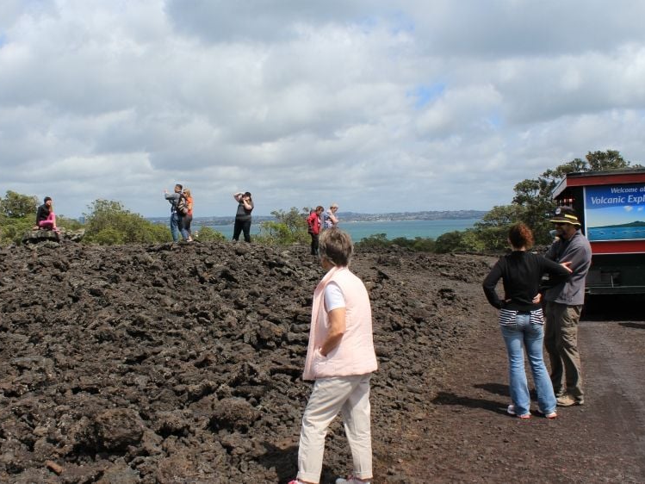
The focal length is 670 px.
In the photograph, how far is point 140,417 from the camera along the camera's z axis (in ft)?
18.9

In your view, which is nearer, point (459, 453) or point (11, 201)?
point (459, 453)

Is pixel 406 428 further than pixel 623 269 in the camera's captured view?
No

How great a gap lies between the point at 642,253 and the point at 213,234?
1847 cm

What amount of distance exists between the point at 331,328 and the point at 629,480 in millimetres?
2709

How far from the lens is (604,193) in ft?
42.1

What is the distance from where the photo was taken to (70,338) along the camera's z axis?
7.80 metres

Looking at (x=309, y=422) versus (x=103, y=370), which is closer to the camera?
(x=309, y=422)

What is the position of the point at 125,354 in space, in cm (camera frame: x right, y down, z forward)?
(-221, 126, 737)

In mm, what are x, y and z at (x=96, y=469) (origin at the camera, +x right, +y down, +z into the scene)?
(-1643, 1654, 4754)

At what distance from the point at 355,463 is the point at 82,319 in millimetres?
5152

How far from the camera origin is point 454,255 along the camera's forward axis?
27.9 metres

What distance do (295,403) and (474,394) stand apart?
2.31 metres

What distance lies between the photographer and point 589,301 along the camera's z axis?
47.6 ft

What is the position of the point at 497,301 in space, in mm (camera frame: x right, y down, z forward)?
(1660, 571, 6476)

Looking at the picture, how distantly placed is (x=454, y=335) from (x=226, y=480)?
7.34m

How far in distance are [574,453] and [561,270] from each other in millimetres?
1825

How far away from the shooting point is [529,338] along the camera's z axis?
6555 millimetres

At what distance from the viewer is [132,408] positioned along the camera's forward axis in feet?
19.2

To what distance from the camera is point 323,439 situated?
4.49m

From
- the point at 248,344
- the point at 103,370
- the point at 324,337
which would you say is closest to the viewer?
the point at 324,337

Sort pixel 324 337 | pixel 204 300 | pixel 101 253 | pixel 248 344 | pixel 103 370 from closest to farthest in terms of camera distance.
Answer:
pixel 324 337 → pixel 103 370 → pixel 248 344 → pixel 204 300 → pixel 101 253

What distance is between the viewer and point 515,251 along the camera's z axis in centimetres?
656
